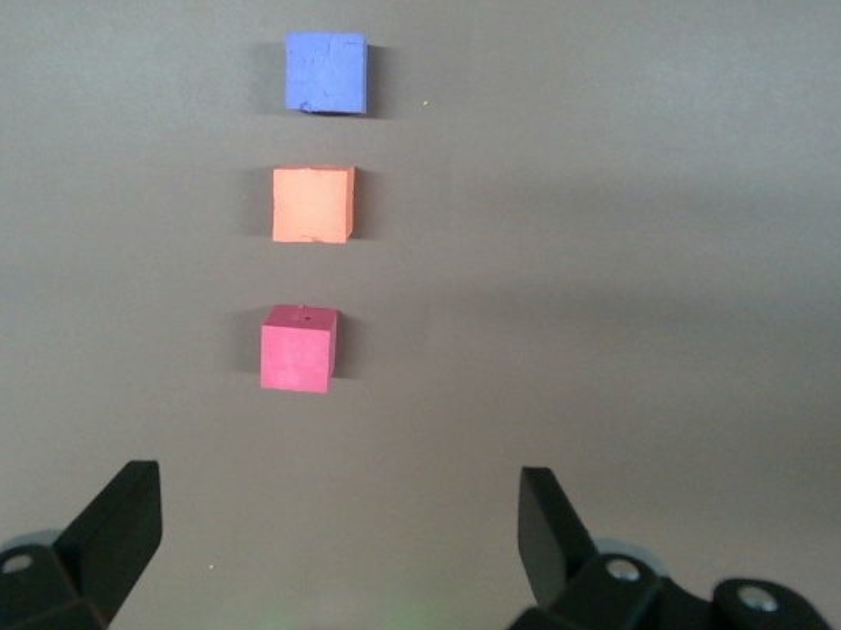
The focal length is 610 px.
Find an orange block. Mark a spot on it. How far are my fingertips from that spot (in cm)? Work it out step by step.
Where the fingertips would meet: at (340, 500), depth ≈ 16.4 cm
Orange block: at (313, 197), depth ≈ 50.0 cm
Ahead = object depth − fingertip depth = 50.0 − 16.4 = 33.6 cm
Right of the fingertips ≈ -4.3 cm
Down from the fingertips ≈ -12.2 cm
Distance = √(ahead² + right² + down²) = √(33.6² + (-4.3)² + (-12.2)²) = 36.0 cm
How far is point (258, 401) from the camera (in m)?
0.609
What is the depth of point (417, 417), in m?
0.607
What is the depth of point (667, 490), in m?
0.617
